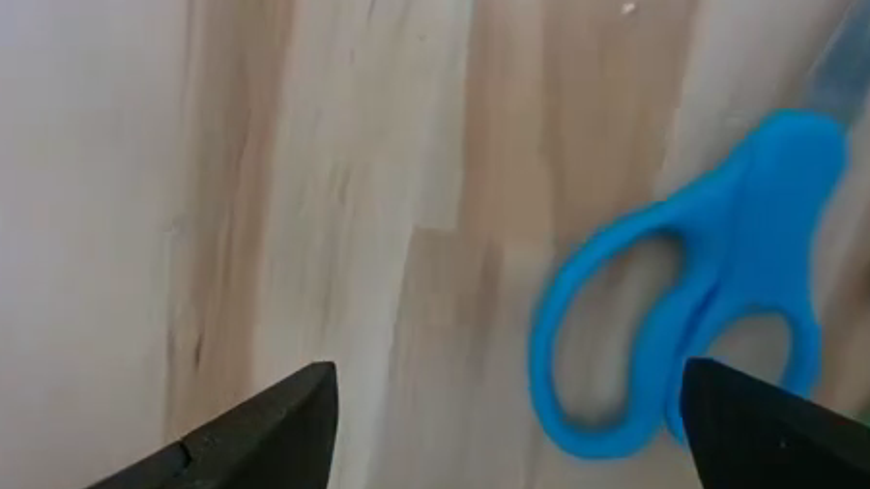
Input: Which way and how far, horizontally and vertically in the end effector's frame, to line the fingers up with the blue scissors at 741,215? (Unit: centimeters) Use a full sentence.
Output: To line the gripper up with the blue scissors at 741,215 in its own frame, it should move 4.6 cm to the right and 2.5 cm up.
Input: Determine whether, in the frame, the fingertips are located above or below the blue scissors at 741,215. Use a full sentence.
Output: In the frame, the fingertips are below the blue scissors at 741,215.
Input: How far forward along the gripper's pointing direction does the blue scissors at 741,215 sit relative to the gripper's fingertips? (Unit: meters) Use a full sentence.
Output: Ignoring sideways offset, the blue scissors at 741,215 is ahead of the fingertips along the approach axis by 0.023 m.
